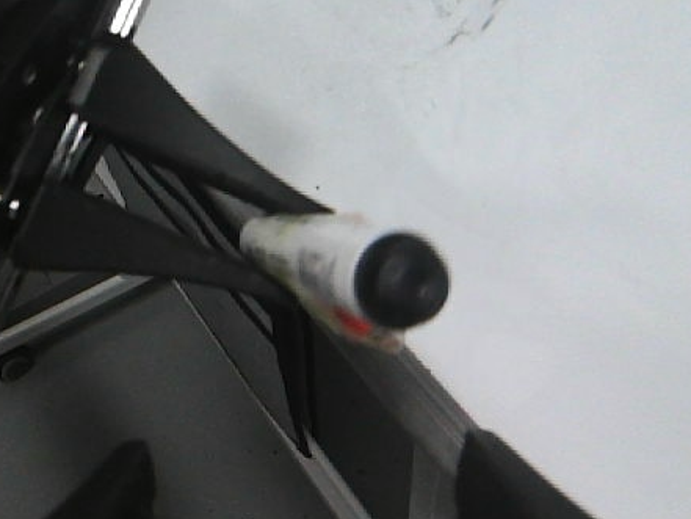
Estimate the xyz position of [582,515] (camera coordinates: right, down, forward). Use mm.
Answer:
(27, 29, 88)

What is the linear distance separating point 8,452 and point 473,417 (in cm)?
121.6

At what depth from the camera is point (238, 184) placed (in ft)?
0.626

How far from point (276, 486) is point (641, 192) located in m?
1.002

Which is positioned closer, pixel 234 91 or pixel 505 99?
pixel 505 99

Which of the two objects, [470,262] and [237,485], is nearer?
[470,262]

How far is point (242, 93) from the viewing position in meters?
0.342

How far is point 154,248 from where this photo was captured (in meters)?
0.187

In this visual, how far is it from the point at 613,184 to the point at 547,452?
83 millimetres

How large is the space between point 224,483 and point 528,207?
1.019 metres

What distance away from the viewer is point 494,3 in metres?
0.268

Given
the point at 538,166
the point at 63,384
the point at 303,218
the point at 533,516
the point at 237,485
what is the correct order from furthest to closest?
the point at 63,384 → the point at 237,485 → the point at 538,166 → the point at 303,218 → the point at 533,516

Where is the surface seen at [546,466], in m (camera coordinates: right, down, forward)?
(0.060, 0.062, 0.234)

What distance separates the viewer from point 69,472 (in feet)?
4.037

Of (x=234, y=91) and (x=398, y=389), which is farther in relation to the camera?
(x=234, y=91)

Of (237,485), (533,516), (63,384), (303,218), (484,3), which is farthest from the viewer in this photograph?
(63,384)

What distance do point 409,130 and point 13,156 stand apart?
143mm

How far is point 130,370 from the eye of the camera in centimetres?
132.5

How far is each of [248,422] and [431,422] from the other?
1.002 m

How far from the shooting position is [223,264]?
19.0 centimetres

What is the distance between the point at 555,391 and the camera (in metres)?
0.235

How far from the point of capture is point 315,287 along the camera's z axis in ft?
0.537

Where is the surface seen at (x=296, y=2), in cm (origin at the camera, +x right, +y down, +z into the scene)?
(-2.1, -10.9, 32.9)
